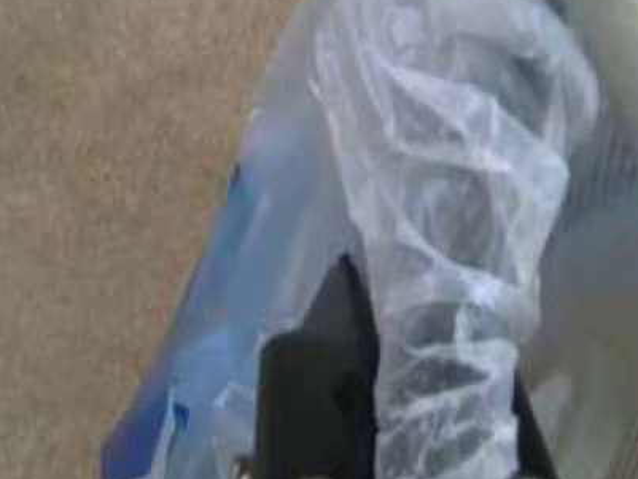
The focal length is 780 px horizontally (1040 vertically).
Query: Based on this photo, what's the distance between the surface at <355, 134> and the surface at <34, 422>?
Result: It's about 32.1 centimeters.
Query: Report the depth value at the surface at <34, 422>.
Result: Depth: 39.9 centimeters.
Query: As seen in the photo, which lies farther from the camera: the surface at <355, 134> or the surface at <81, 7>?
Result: The surface at <81, 7>, I'd say.
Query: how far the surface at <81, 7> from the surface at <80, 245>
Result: approx 14.0 centimeters
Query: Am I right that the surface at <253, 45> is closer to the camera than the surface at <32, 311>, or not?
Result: No
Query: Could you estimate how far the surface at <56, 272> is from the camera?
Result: Approximately 43.7 centimeters.
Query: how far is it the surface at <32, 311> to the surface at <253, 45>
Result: Best guess: 20.5 centimeters.
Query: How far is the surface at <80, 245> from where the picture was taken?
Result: About 44.8 centimeters from the camera.
